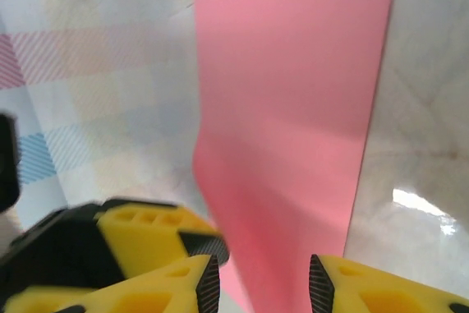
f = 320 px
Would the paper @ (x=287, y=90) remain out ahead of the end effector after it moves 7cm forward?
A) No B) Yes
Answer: A)
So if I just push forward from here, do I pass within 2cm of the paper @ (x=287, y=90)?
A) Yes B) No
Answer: B)
